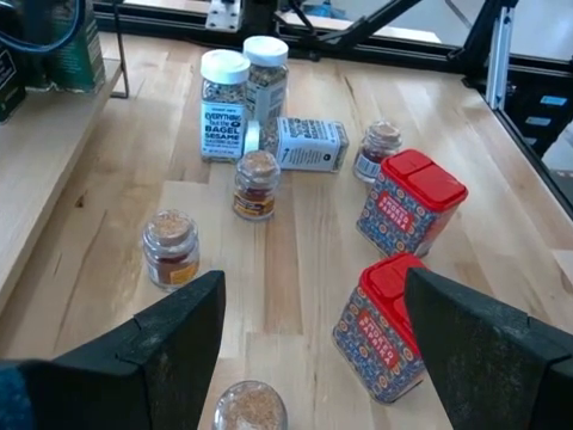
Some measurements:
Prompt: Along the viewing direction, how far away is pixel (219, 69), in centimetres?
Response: ~34.7 cm

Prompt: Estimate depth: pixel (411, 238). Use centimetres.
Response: ~33.3 cm

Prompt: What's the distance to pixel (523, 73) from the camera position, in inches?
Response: ~26.5 in

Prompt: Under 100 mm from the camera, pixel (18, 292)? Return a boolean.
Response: false

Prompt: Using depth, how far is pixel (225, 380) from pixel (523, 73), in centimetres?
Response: ~70.7 cm

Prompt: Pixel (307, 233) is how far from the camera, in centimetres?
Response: ~36.8 cm

